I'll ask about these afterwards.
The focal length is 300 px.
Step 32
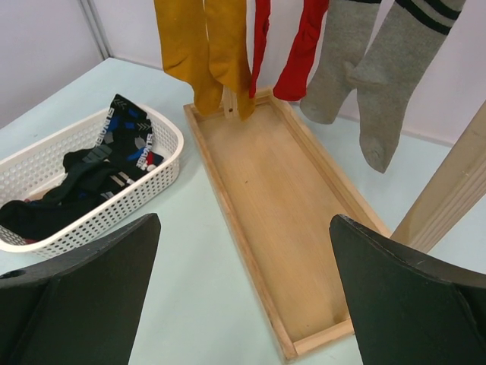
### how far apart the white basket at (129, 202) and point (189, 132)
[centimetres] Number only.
26.2

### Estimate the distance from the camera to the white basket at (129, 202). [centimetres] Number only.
53.0

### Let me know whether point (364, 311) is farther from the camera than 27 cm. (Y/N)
N.

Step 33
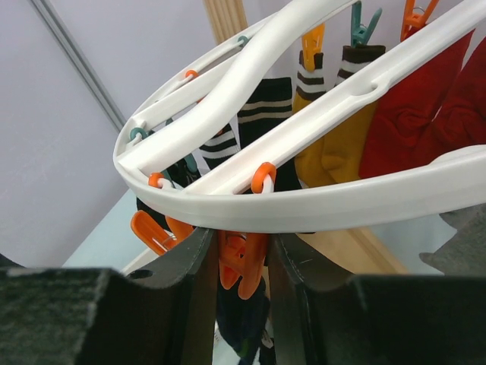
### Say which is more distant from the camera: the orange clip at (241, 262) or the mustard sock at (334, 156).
mustard sock

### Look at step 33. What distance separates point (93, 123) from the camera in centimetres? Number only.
83.0

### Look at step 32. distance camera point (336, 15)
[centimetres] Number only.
42.7

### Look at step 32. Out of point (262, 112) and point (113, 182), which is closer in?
point (113, 182)

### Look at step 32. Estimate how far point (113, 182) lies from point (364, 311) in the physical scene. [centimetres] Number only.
52.9

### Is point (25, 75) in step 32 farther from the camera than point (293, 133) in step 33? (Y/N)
Y.

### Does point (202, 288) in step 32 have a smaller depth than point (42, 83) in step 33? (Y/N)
Y.

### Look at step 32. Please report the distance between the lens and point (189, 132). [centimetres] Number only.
72.5

